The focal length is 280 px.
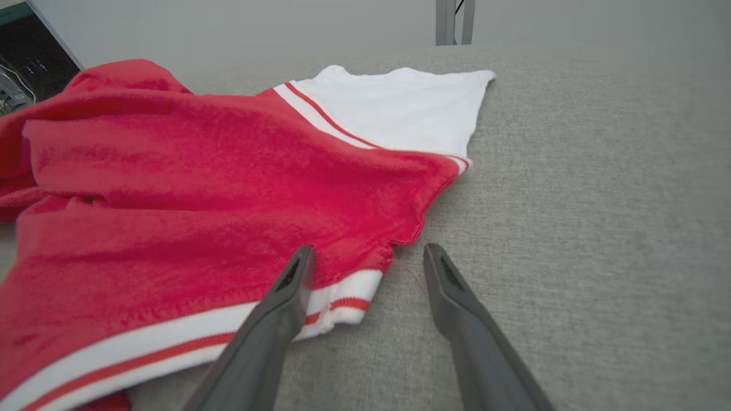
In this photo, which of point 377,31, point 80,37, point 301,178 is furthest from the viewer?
point 80,37

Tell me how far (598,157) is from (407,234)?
0.103 meters

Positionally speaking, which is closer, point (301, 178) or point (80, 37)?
point (301, 178)

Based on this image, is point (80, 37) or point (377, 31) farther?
point (80, 37)

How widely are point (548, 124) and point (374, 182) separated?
109mm

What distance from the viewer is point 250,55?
619mm

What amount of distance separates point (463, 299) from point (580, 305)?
47 millimetres

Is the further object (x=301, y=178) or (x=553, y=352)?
(x=301, y=178)

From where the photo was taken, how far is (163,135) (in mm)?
153

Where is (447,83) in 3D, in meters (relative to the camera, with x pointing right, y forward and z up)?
(0.059, 0.202, 0.103)

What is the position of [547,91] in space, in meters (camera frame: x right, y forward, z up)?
(0.118, 0.180, 0.088)

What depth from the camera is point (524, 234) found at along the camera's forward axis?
11.3cm

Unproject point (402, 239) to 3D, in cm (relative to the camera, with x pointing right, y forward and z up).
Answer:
(1.5, 11.4, -0.5)

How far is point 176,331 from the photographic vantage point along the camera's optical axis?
9.6 centimetres

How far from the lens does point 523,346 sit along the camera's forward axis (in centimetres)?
8.8

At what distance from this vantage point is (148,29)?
638 mm

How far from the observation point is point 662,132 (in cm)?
13.9

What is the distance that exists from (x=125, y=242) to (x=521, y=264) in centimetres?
15.6

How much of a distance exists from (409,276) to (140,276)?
10.6 centimetres

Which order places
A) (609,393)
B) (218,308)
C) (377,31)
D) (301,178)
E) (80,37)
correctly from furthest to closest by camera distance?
1. (80,37)
2. (377,31)
3. (301,178)
4. (218,308)
5. (609,393)

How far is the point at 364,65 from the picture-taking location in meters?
0.253

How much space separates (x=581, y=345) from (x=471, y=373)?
0.047 meters

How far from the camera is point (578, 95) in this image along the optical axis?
173 millimetres
